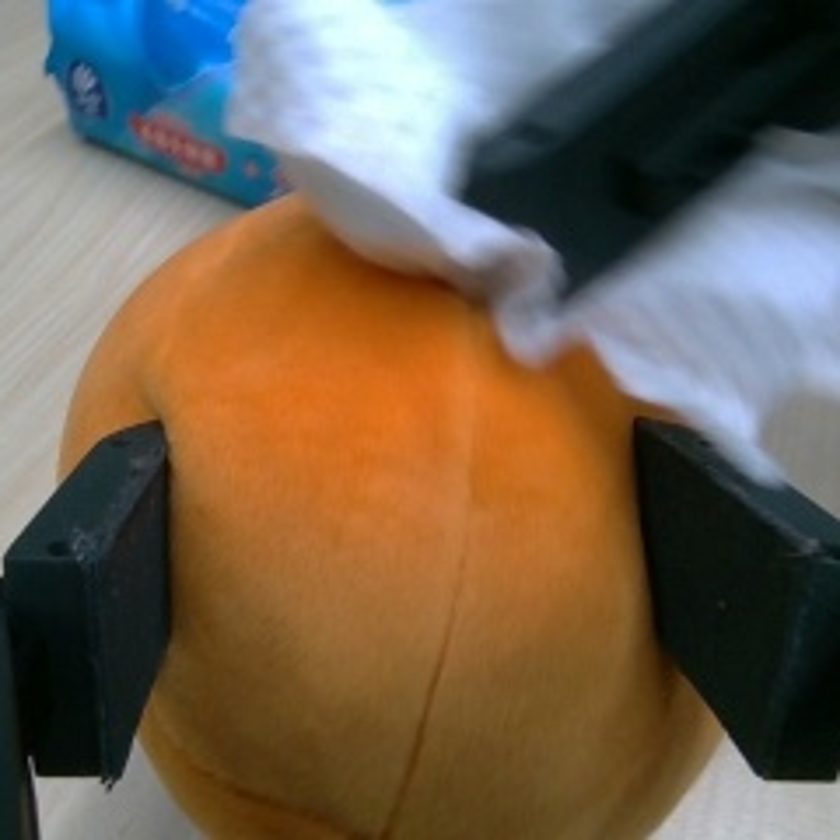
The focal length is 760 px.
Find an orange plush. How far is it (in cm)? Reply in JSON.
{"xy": [418, 687], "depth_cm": 7.7}
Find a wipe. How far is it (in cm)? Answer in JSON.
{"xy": [754, 309], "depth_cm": 9.0}
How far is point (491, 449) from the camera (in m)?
0.079
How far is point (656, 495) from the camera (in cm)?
8.7
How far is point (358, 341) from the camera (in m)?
0.083
